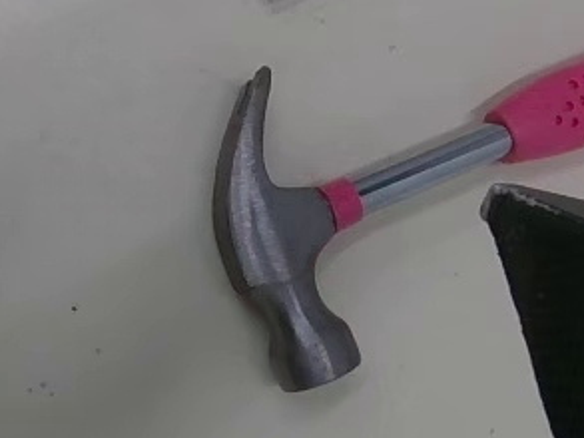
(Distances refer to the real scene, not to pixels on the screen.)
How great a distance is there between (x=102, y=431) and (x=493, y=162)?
122 mm

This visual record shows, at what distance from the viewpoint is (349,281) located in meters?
0.202

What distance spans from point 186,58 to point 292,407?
0.090m

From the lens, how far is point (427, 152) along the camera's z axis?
0.205m

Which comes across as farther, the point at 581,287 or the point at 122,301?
the point at 122,301

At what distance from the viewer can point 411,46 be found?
216 millimetres

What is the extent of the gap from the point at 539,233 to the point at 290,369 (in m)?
0.101

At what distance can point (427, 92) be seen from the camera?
0.216 metres

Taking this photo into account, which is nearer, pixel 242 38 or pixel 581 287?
pixel 581 287

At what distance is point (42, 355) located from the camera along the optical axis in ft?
0.581

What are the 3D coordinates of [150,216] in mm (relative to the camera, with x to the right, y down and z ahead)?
(-35, -1, 189)

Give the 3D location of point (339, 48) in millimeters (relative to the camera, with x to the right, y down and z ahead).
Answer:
(12, -45, 210)

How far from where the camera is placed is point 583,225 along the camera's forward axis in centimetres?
8.7

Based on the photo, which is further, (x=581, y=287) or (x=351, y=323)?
(x=351, y=323)

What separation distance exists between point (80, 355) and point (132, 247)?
0.028 m

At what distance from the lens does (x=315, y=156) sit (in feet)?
0.667

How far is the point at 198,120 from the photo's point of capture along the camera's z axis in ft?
0.640

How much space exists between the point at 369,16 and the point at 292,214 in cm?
6.3

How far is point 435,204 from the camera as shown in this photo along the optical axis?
0.697ft

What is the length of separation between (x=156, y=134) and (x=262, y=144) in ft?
0.088

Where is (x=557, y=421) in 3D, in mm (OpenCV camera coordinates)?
(29, 23, 96)
